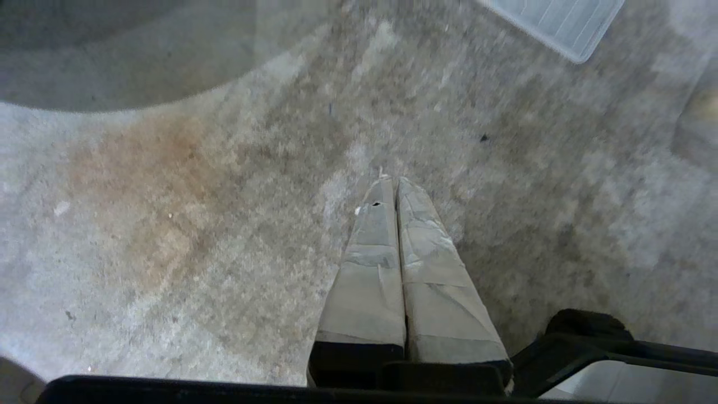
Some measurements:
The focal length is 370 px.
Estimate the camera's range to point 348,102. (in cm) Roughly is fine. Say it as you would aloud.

fifty-eight centimetres

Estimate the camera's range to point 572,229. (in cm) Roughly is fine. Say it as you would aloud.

fifty-eight centimetres

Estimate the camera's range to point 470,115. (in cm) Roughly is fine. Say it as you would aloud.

fifty-eight centimetres

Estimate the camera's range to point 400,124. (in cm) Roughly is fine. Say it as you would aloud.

fifty-eight centimetres

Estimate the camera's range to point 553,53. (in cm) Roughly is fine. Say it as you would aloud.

fifty-eight centimetres

